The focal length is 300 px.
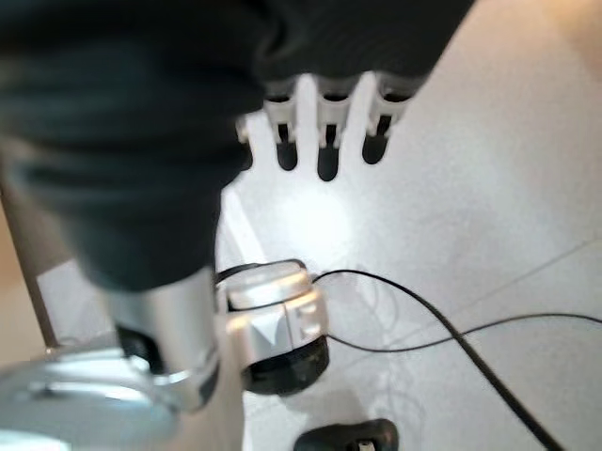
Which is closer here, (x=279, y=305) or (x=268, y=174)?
(x=279, y=305)

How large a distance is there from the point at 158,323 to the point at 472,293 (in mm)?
711

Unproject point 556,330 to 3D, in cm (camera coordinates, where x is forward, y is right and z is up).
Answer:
(62.5, 56.9, -19.1)

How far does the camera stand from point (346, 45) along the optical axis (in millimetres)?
64

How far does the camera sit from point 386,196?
0.682 metres

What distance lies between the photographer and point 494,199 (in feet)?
2.216

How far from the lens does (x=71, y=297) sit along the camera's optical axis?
0.716 meters

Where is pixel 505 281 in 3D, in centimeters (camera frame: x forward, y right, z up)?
(64.7, 47.5, -9.0)

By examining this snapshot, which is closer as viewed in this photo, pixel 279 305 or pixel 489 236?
pixel 279 305

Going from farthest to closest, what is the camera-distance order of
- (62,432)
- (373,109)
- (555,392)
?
(555,392), (373,109), (62,432)

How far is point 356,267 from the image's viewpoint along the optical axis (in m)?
0.660

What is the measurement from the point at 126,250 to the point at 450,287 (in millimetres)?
705

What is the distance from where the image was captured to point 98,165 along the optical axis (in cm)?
5.6

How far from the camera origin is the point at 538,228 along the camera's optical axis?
661mm

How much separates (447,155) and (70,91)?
2.569ft

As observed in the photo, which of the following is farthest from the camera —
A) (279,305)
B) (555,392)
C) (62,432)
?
(555,392)

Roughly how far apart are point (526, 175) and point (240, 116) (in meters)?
0.841

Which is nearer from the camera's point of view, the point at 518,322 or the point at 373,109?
the point at 373,109

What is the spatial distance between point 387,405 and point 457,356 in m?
0.181

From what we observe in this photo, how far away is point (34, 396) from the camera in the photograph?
107 millimetres

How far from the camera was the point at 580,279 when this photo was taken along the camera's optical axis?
0.638 m

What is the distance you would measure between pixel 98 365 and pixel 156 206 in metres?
0.090

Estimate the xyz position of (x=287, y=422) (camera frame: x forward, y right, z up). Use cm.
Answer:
(63.3, 0.2, -38.8)
